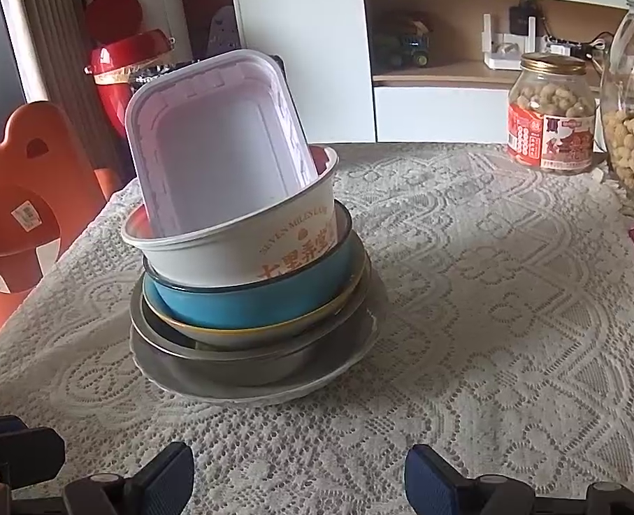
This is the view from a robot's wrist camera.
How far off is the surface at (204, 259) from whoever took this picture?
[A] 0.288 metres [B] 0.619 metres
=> [A] 0.288 metres
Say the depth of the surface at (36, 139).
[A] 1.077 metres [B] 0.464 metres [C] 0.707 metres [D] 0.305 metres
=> [C] 0.707 metres
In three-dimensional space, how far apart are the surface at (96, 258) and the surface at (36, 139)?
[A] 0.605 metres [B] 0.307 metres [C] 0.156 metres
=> [B] 0.307 metres
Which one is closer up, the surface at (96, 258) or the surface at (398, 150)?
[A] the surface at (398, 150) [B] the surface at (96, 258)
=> [B] the surface at (96, 258)
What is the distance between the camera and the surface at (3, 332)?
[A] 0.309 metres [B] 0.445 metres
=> [B] 0.445 metres
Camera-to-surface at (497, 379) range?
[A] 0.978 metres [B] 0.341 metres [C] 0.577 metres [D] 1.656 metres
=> [B] 0.341 metres
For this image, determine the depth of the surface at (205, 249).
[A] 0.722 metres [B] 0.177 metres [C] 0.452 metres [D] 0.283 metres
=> [D] 0.283 metres
